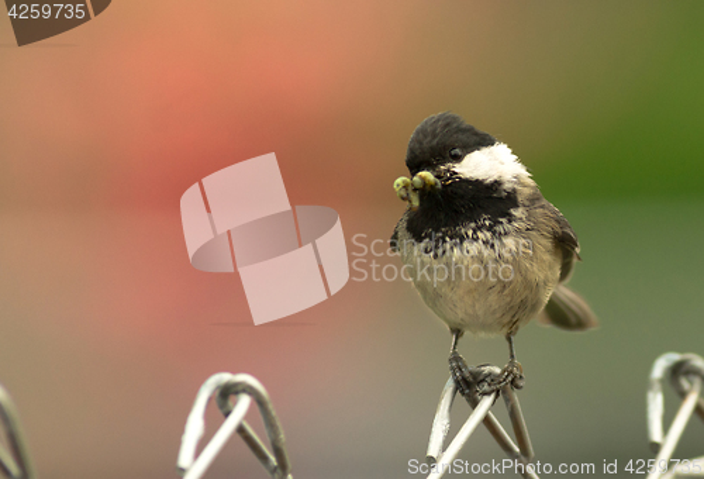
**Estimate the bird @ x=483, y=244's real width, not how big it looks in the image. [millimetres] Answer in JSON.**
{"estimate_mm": 41}

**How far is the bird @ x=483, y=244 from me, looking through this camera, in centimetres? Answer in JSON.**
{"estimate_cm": 20.3}

